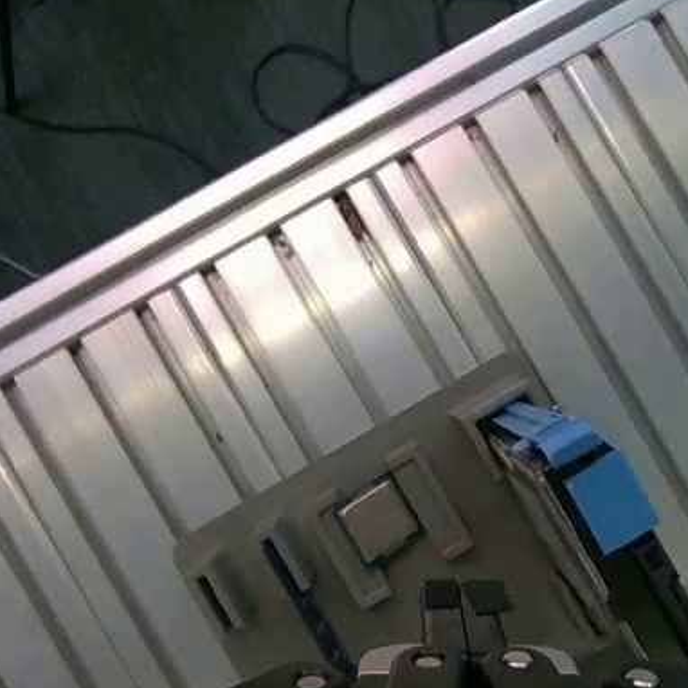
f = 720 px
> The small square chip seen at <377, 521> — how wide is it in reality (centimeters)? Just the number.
3.1
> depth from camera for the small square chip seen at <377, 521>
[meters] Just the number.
0.357
